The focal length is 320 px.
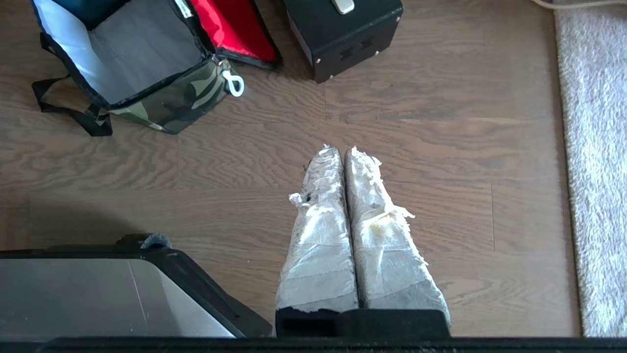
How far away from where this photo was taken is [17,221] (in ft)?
2.111

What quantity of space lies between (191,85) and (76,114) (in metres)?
0.308

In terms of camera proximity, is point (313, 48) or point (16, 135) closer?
point (313, 48)

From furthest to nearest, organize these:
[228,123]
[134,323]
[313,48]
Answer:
[228,123], [313,48], [134,323]

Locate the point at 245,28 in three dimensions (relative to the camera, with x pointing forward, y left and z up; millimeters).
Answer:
(594, 129, 280)

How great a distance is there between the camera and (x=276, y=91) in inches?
25.24

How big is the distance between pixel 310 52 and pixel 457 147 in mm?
332

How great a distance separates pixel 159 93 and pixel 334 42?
28.5cm

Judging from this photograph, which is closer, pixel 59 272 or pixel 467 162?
pixel 59 272

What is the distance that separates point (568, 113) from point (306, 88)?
0.508 m

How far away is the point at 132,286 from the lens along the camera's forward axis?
14.81 inches

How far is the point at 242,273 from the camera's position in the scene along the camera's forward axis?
0.614m

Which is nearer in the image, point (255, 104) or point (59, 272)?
point (59, 272)

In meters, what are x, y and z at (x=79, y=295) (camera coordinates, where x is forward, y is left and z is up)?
(0.379, 0.285, -0.144)

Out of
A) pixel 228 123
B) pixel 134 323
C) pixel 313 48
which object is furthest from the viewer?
pixel 228 123

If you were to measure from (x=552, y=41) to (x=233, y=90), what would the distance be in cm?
63.5

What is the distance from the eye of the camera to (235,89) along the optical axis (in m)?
0.630

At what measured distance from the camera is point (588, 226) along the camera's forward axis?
23.31 inches

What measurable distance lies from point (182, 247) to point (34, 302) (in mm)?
253

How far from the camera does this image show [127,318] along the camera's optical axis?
37.6 centimetres

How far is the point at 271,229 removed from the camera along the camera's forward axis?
615 mm

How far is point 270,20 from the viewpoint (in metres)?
0.653

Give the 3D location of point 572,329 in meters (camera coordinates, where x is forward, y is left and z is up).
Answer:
(0.583, -0.483, -0.285)
